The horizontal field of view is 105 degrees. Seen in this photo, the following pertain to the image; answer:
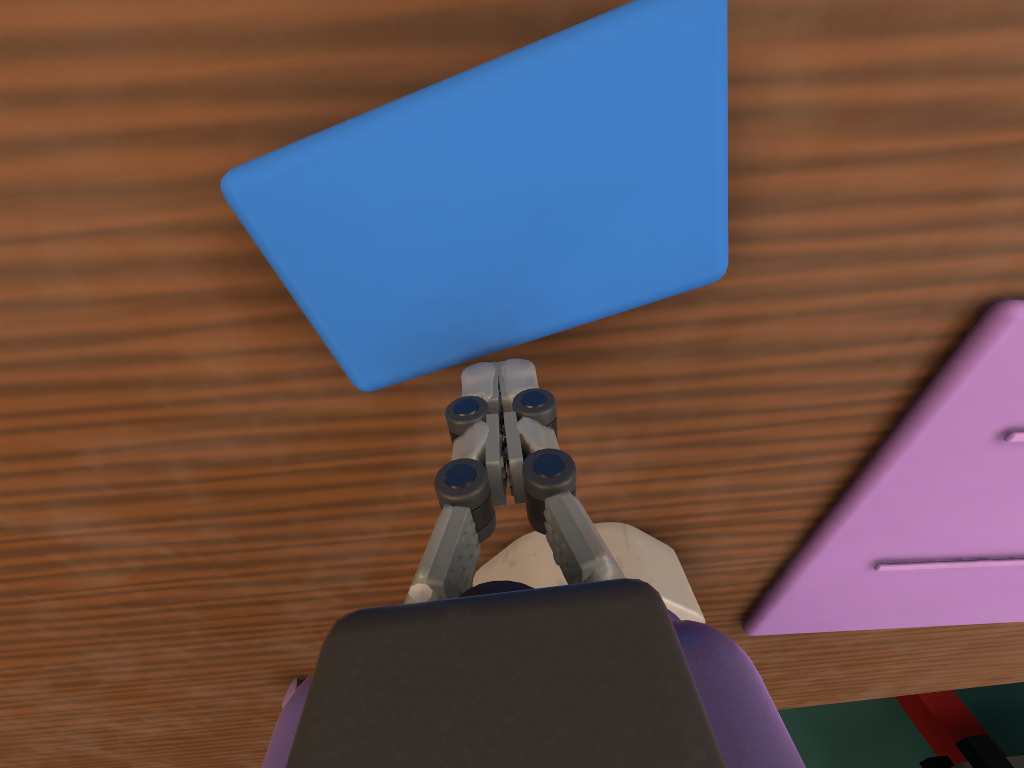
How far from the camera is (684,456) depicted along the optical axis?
0.22 metres

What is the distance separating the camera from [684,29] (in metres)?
0.09

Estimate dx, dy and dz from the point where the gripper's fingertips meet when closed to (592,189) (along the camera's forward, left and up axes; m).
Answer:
(-0.023, -0.025, 0.059)

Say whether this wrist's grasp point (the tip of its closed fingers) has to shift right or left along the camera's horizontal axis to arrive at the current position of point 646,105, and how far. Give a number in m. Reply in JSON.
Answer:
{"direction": "right", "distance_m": 0.037}

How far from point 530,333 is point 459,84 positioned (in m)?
0.07

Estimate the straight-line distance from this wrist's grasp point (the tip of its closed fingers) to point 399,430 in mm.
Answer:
85

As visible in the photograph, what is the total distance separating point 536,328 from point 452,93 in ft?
0.22

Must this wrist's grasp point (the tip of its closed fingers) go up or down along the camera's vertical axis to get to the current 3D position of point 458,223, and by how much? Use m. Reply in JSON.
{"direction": "up", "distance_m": 0.051}

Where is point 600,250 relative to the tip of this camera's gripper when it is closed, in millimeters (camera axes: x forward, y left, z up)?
(-13, -30, 46)

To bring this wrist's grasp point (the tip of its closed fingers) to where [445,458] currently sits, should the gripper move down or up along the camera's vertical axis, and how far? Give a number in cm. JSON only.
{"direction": "down", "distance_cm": 3.3}

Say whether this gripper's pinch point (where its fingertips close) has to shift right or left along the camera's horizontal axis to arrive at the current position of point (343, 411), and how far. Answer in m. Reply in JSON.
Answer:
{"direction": "left", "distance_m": 0.076}

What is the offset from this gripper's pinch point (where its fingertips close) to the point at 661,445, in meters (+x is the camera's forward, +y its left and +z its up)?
(0.082, -0.084, -0.027)

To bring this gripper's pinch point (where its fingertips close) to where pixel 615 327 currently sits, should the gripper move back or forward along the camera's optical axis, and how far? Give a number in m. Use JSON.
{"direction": "forward", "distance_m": 0.040}

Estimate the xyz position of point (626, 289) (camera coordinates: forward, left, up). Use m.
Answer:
(0.124, -0.036, 0.030)

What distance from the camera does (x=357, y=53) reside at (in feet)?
0.37

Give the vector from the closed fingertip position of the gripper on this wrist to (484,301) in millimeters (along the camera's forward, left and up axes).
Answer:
(-7, 5, 32)

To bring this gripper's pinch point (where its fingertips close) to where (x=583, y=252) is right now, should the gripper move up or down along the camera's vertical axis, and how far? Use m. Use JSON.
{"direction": "up", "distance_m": 0.045}

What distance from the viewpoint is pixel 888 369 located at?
19.3 cm

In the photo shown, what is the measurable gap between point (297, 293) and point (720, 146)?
0.413 feet

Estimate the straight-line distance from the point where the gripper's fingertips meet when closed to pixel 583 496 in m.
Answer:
0.13
